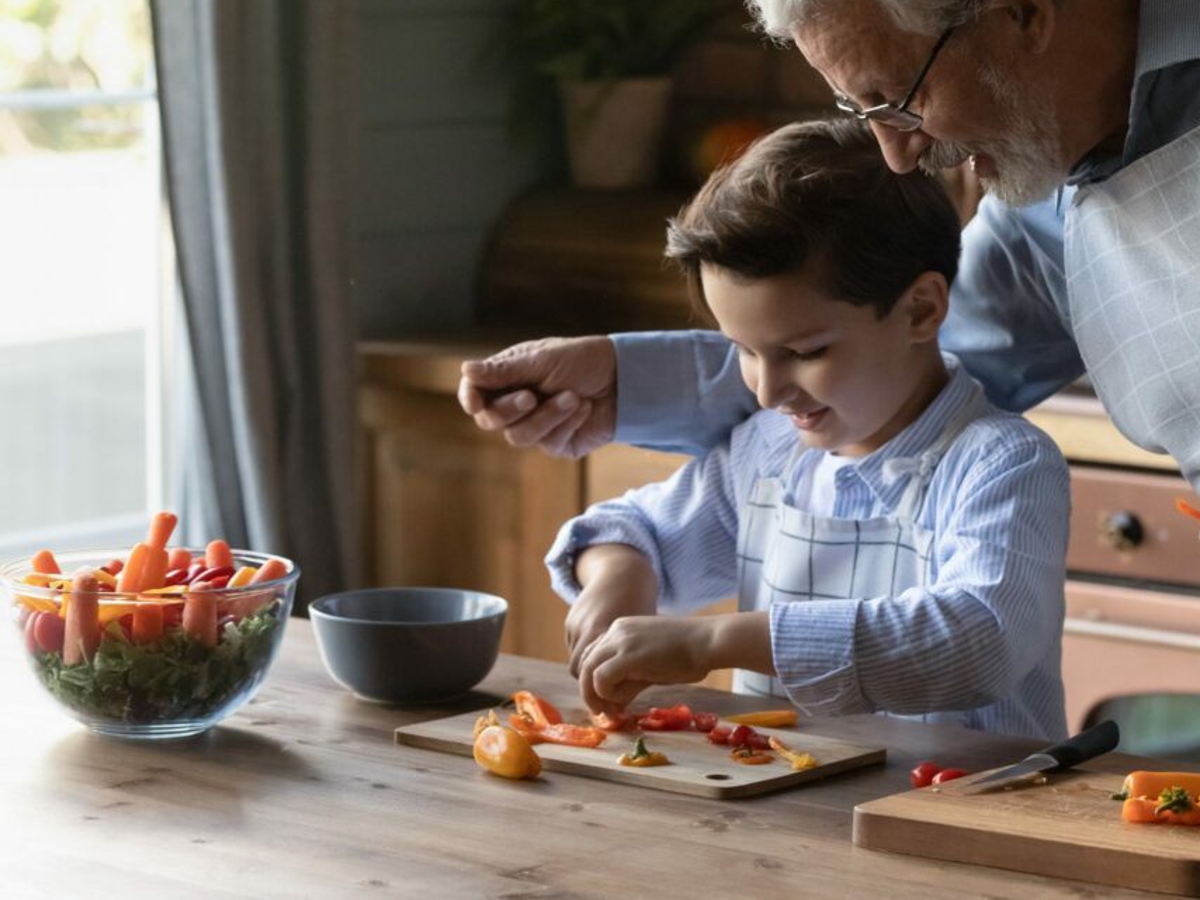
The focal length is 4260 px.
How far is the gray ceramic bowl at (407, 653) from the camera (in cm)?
272.4
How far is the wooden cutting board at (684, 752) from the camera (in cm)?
259.0
